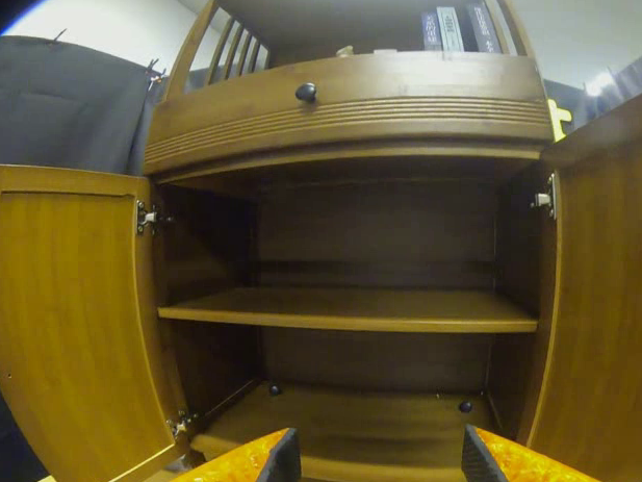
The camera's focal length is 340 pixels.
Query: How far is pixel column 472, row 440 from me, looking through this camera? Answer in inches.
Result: roughly 4.1 inches
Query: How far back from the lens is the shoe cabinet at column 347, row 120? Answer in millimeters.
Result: roughly 365 millimeters
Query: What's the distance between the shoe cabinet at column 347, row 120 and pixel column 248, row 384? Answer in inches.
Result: roughly 26.5 inches
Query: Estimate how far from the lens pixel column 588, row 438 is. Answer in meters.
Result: roughly 0.157 meters
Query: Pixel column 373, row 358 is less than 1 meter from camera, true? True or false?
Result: true
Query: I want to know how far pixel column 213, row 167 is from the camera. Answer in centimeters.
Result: roughly 43.6 centimeters
